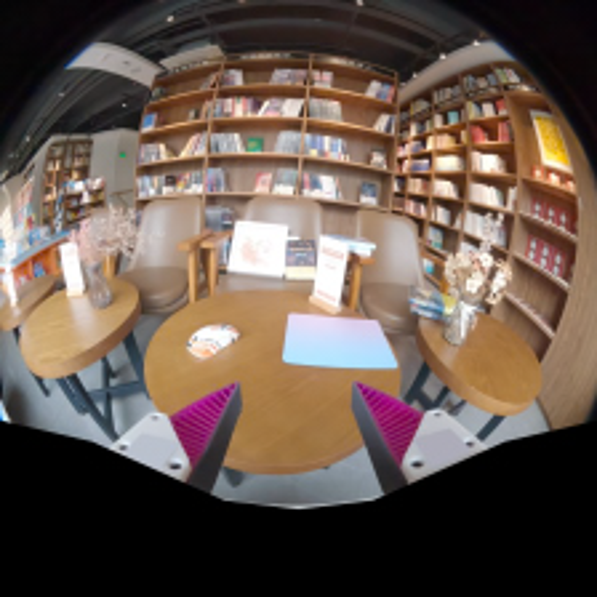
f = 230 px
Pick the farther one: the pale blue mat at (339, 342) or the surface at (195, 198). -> the surface at (195, 198)
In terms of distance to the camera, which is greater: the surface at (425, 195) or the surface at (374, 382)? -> the surface at (425, 195)
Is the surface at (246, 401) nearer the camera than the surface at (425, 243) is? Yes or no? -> yes
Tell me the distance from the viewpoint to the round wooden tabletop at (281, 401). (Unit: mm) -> 382 mm
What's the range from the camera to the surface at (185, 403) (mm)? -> 338 mm
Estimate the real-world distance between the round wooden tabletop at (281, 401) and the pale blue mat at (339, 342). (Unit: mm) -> 228 mm
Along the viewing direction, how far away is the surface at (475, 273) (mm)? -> 452 mm
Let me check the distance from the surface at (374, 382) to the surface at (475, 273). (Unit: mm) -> 369 mm
